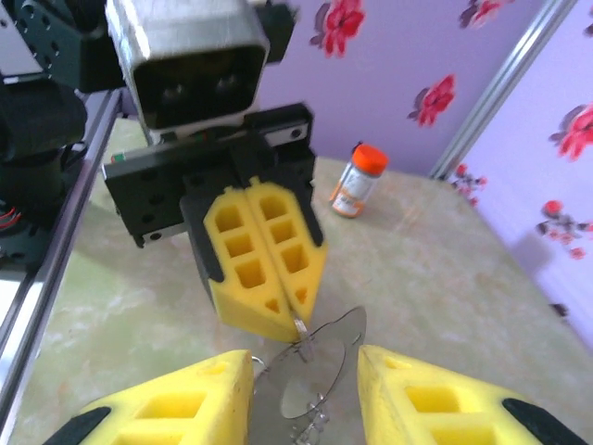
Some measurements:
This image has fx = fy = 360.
depth offset pixel x=142, y=323 relative to pixel x=319, y=251 (centimeters) = 18.9
pixel x=65, y=125 camera distance (centimeters) = 33.5
camera-to-pixel x=352, y=257 distance (centimeters) = 51.8
est. distance pixel x=142, y=323 to pixel x=352, y=257 (centimeters) = 29.0
farther object (pixel x=99, y=236 | pixel x=114, y=134) = pixel x=114, y=134
lens-to-pixel x=197, y=132 distance (centimeters) = 16.8
